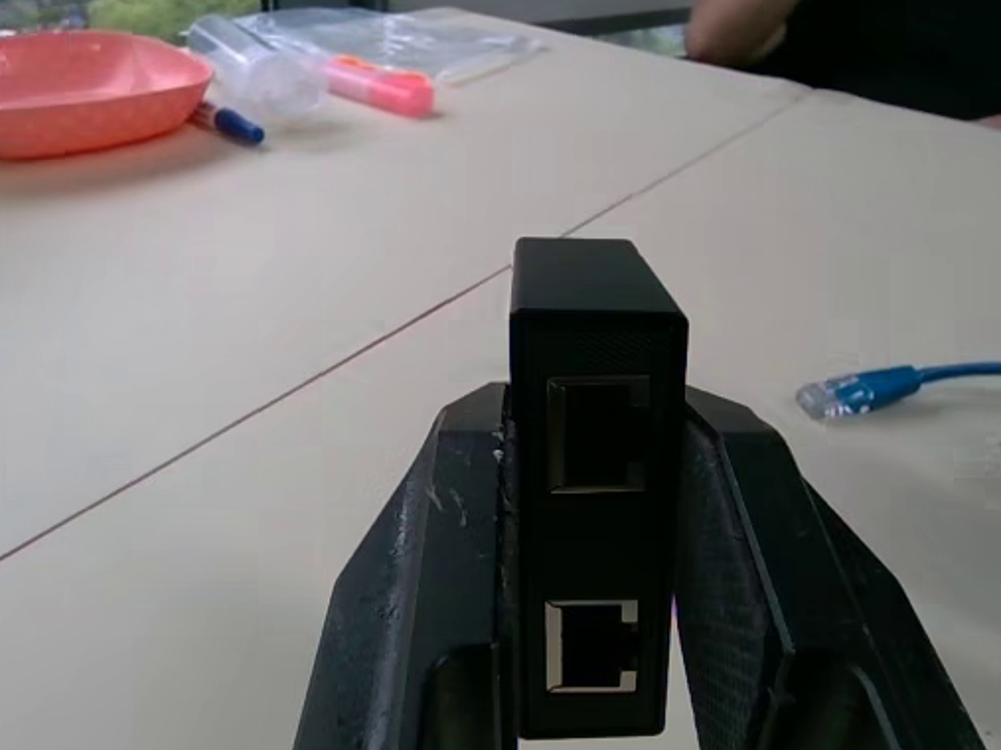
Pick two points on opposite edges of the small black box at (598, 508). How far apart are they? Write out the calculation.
Physical size ≈ 6.4 cm
Edges: (598, 241), (598, 737)
Size in the image = 737 - 241 = 496 px
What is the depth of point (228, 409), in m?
0.237
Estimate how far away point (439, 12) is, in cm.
74.4
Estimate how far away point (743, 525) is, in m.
0.066
